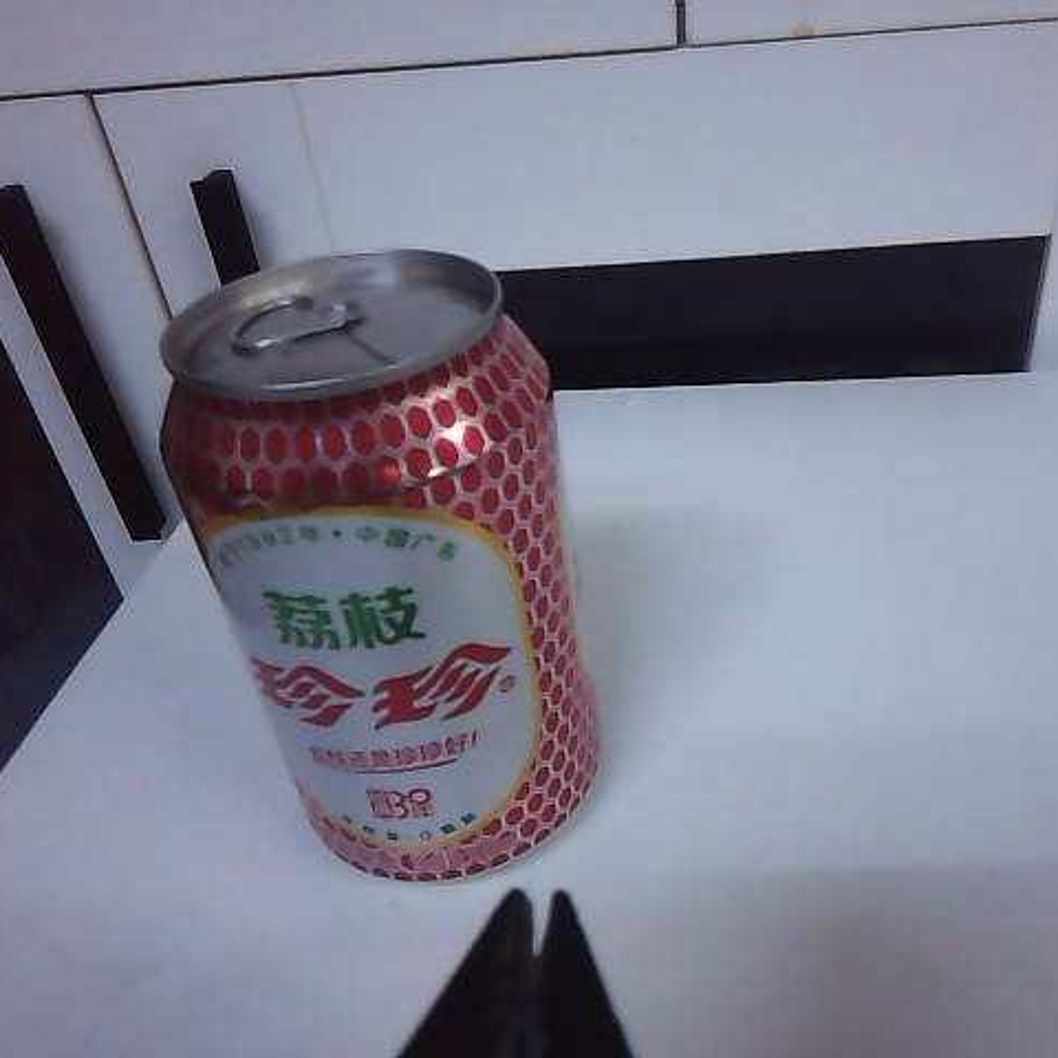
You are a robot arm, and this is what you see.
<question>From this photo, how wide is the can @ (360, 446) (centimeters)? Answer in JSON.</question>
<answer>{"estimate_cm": 5.8}</answer>
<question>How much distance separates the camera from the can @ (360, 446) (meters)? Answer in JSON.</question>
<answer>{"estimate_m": 0.147}</answer>
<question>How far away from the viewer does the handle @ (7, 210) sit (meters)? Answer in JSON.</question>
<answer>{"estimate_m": 0.351}</answer>
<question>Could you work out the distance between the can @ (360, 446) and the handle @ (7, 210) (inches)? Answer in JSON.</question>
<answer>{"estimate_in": 11.3}</answer>
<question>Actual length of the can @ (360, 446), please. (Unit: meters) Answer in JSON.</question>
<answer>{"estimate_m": 0.120}</answer>
